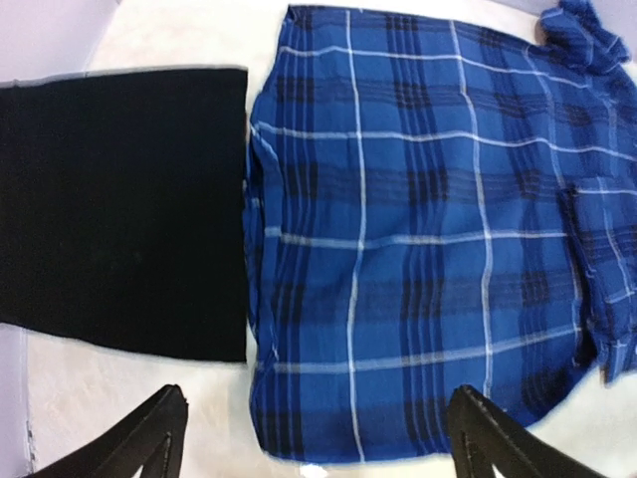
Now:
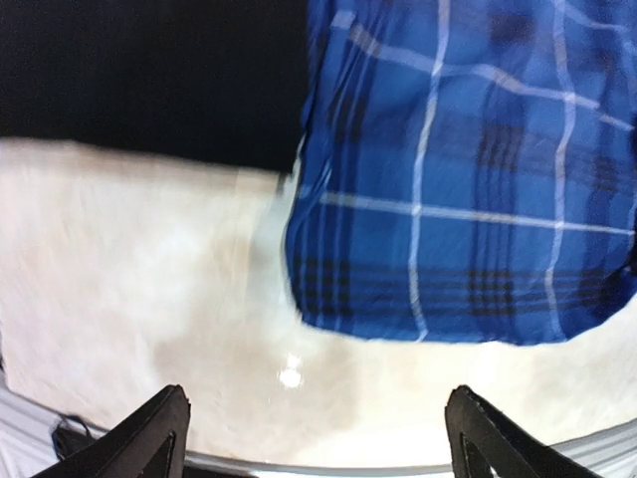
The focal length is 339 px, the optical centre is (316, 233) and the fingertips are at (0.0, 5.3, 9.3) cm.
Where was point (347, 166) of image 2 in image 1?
[291, 342]
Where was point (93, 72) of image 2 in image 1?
[90, 293]
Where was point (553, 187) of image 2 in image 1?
[481, 317]
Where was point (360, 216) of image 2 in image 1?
[305, 378]
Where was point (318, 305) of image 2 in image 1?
[277, 445]
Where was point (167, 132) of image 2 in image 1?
[150, 339]
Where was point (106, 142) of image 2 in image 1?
[104, 341]
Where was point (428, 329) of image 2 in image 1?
[369, 452]
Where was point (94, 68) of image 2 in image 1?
[91, 290]
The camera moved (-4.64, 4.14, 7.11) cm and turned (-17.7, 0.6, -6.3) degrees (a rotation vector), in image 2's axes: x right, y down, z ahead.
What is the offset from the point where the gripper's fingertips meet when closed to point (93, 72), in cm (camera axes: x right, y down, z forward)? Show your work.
Same point in image 1: (90, 293)
Lens distortion: too large to triangulate
Depth ≈ 12.2 cm
Right of the camera ≈ -10.4 cm
Down from the camera ≈ -7.5 cm
From the fingertips = (right, down, depth) − fingertips = (-10.4, -7.5, 12.2) − (0.0, 5.3, 9.3) = (-10.4, -12.8, 2.9) cm
Between the fingers? no
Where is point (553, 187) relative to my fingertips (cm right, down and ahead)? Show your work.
Same point in image 1: (481, 317)
Lens distortion: too large to triangulate
Depth ≈ 21.8 cm
Right of the camera ≈ 18.5 cm
Down from the camera ≈ -3.6 cm
From the fingertips = (right, down, depth) − fingertips = (18.5, -3.6, 21.8) − (0.0, 5.3, 9.3) = (18.5, -8.9, 12.5) cm
Between the fingers? no
